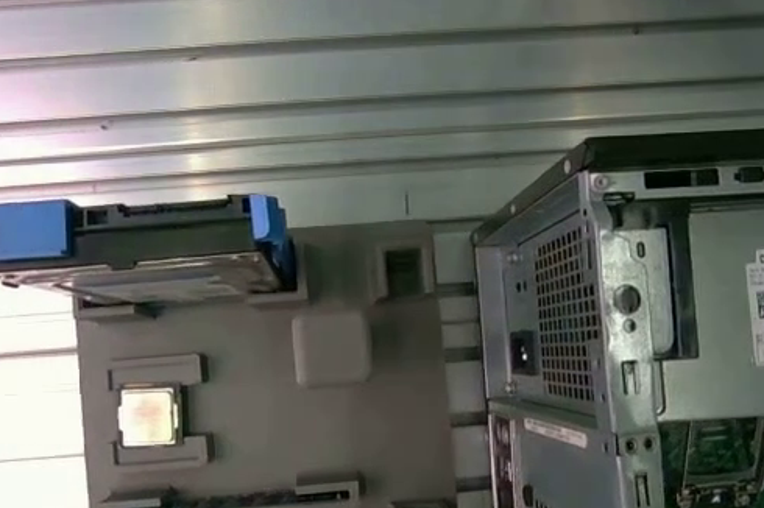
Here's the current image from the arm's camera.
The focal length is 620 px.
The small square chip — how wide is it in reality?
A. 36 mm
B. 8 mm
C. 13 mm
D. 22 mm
A
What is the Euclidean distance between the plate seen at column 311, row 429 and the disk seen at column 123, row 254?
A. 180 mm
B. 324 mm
A
